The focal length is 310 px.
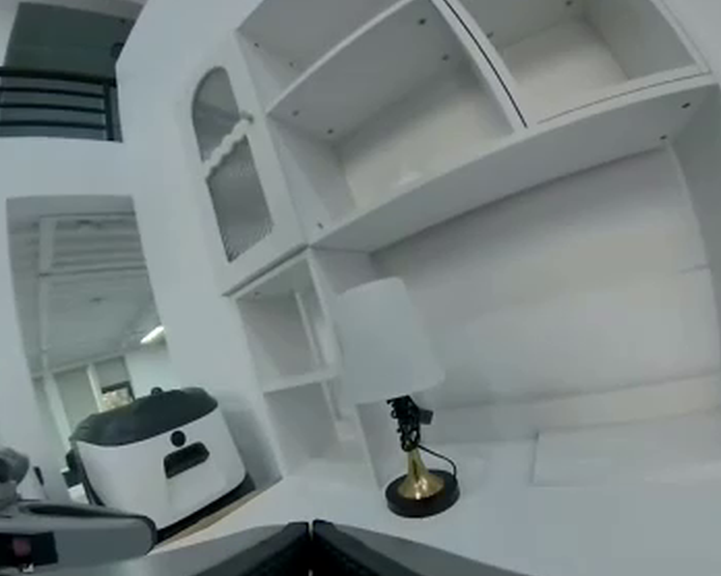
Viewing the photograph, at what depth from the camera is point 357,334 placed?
476 mm

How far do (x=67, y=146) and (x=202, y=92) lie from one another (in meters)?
1.609

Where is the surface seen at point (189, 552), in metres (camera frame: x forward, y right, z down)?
(0.063, -0.050, 0.077)

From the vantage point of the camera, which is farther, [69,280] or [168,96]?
[69,280]

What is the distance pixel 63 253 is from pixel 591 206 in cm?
317.5

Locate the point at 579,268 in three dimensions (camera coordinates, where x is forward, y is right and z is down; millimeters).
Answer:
(592, 438, -56)

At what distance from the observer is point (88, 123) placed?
1.811 metres

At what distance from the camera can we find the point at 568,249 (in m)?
0.604

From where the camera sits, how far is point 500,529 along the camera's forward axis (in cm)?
34.4

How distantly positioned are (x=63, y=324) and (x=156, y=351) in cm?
130.7

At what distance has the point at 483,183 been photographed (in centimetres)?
55.2

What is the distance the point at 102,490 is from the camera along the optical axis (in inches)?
25.00

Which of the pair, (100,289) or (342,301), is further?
(100,289)

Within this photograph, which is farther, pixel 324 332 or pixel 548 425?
pixel 324 332

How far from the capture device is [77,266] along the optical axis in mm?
2209

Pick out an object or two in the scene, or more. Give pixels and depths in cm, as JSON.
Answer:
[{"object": "thin dark stem", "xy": [409, 432], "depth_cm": 48.4}]

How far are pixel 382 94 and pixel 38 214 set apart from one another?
2093 mm

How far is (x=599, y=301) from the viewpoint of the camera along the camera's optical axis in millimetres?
568
